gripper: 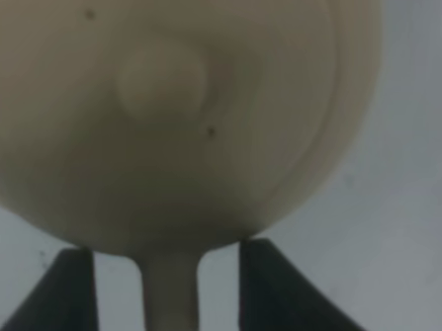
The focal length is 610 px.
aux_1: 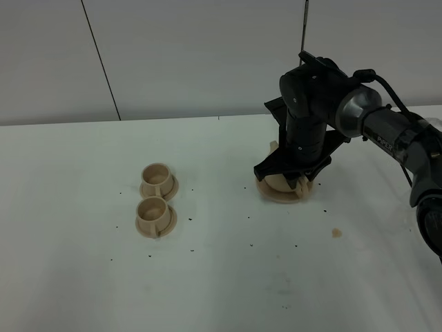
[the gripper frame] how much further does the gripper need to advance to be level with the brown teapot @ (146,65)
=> ~0.027 metres
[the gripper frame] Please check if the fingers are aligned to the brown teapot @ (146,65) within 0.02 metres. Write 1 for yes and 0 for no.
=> 0
